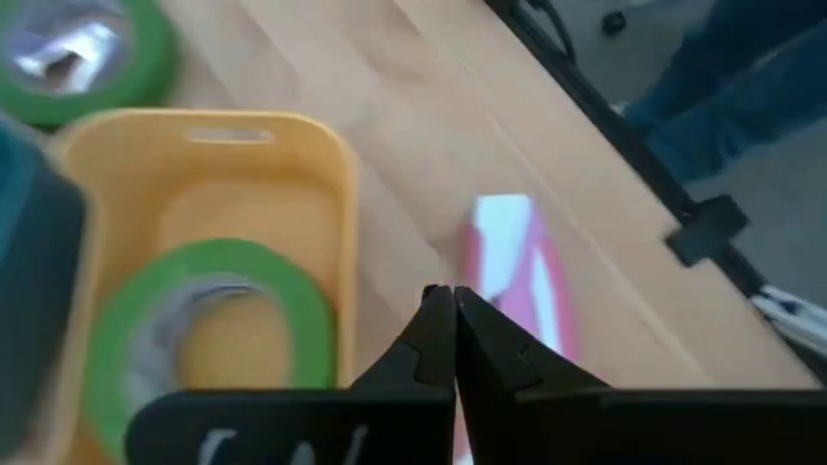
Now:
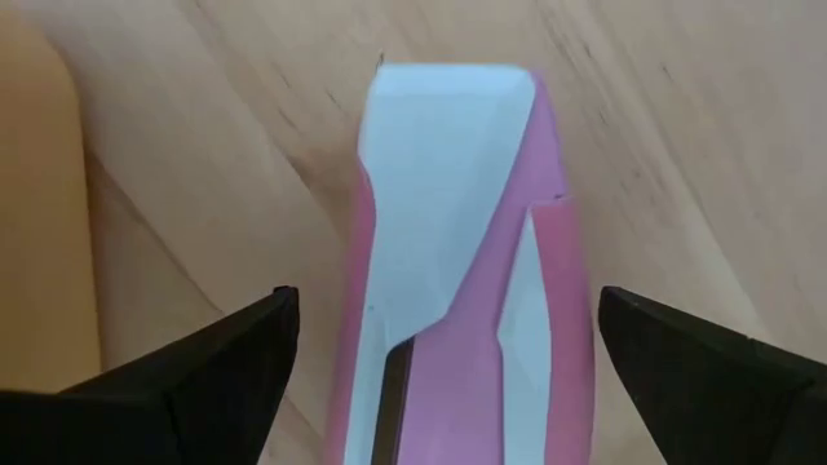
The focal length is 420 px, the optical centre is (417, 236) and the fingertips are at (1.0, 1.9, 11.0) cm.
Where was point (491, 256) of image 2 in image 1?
[522, 262]
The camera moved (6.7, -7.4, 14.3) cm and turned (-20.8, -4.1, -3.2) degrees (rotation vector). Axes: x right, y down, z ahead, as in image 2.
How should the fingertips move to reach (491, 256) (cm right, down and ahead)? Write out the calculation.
Same point in image 1: (522, 262)
Lens distortion: small
Without the rotation = (522, 262) rotated by (20.8, 4.1, 3.2) degrees = (563, 112)
Disparity in y = 112 − 256 = -144 px
Pixels from centre = 112 − 236 = -124 px
Depth = (focal length × move down − pixels from centre × move ahead) ÷ disparity = (420 × (-7.4) − (-124) × 14.3) ÷ (-144) = (-3108 − (-1773.2)) ÷ (-144) = -1334.8 ÷ (-144) = 9.3 cm
Right of the camera = (x − centre x) × depth ÷ focal length = (491 − 417) × 9.3 ÷ 420 = 1.6 cm
Down from the camera = (y − centre y) × depth ÷ focal length = (256 − 236) × 9.3 ÷ 420 = 0.4 cm
Offset = (right, down, depth) − fingertips = (1.6, 0.4, 9.3) − (1.0, 1.9, 11.0) = (0.6, -1.5, -1.7) cm
Would the fingertips close on that exact spot? no
